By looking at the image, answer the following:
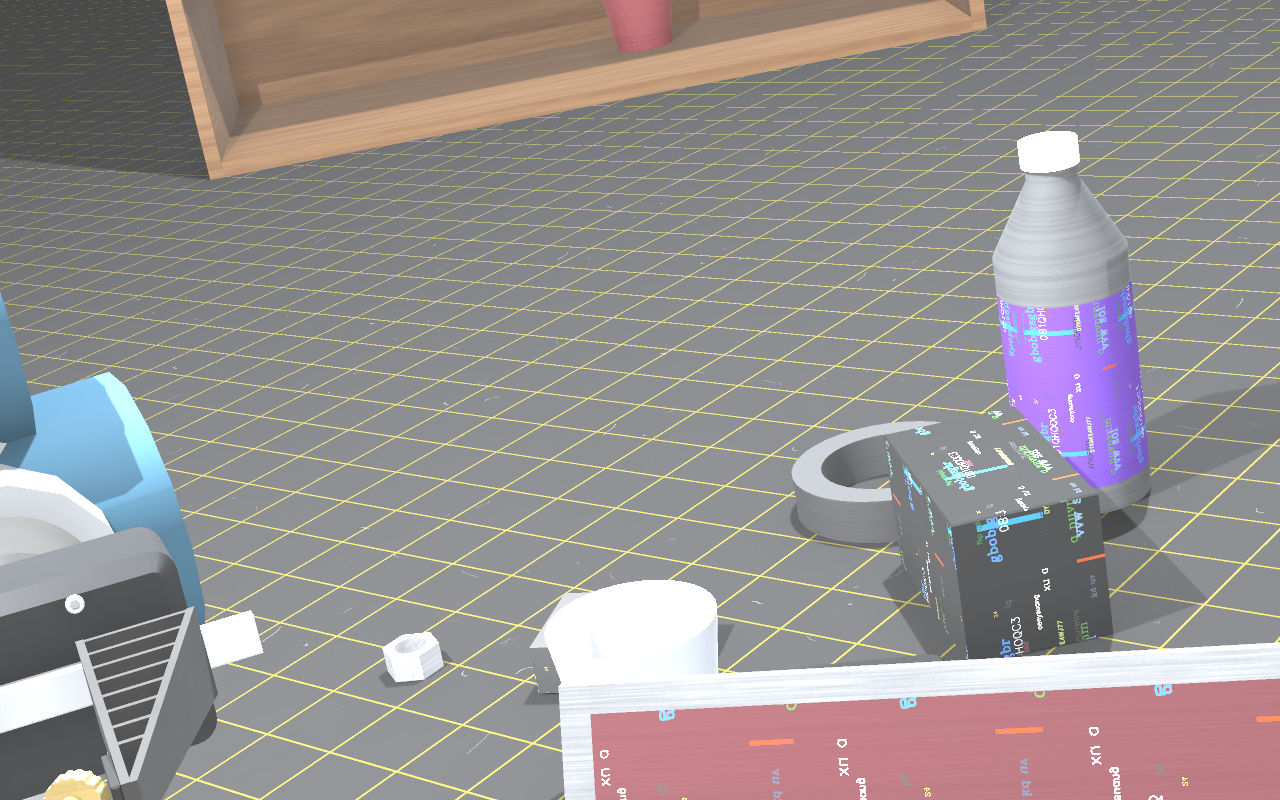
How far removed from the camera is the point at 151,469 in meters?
0.710

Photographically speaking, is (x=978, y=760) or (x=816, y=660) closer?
(x=978, y=760)

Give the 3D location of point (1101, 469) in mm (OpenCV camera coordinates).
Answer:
(239, 36, 1123)

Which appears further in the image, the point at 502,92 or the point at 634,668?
the point at 502,92

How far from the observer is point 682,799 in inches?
23.47

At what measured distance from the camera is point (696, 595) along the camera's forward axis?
94.7cm

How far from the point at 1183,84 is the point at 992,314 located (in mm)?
582

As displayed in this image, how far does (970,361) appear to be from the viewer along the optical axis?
1.373 meters

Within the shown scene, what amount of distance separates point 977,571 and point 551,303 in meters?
0.706

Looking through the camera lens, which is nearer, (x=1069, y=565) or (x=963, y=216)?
(x=1069, y=565)

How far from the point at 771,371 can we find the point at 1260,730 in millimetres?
869

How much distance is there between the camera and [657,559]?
1174 millimetres

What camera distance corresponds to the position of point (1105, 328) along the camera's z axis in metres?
1.100

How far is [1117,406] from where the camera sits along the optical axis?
43.91 inches

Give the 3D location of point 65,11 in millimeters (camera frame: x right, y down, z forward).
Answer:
(-967, -654, 3660)

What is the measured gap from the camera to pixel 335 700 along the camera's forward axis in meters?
1.083

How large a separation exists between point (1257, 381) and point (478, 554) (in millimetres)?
461
